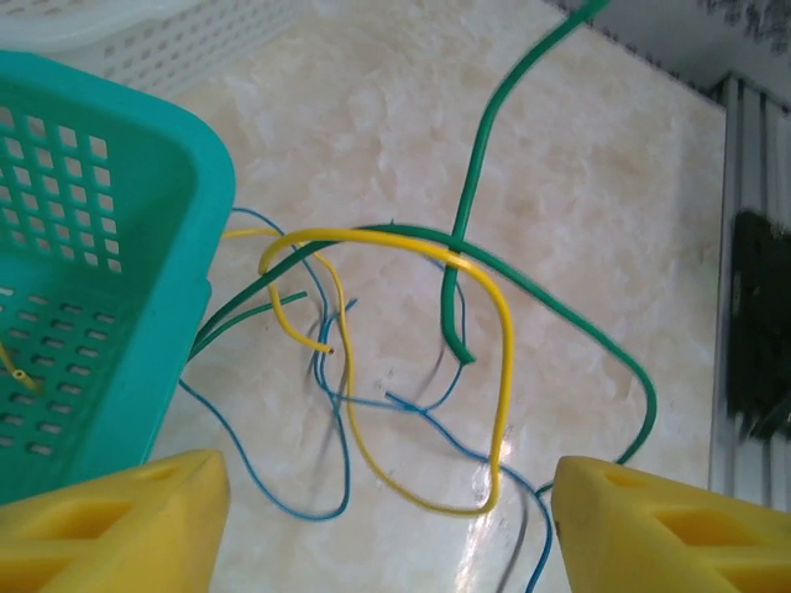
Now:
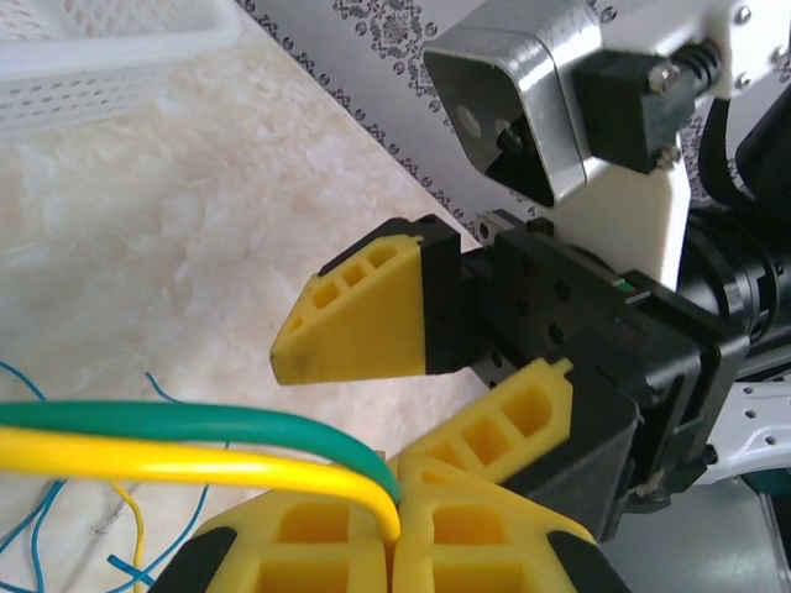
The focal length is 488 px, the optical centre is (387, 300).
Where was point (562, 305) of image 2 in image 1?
out of view
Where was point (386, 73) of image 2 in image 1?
out of view
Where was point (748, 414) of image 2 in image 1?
out of view
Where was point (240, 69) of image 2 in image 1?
out of view
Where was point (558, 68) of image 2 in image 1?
out of view
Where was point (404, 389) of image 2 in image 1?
[617, 240]
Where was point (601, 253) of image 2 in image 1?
out of view
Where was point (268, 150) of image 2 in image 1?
[424, 27]
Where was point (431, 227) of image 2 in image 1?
moved
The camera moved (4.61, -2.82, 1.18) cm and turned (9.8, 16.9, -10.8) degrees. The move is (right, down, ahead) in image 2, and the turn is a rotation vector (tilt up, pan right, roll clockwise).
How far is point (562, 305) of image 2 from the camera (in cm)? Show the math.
Same point in image 1: out of view, so can't triangulate
Depth by eye ≈ 13.9 cm
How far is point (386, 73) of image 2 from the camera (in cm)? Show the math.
Same point in image 1: out of view, so can't triangulate
Depth by eye ≈ 56.8 cm
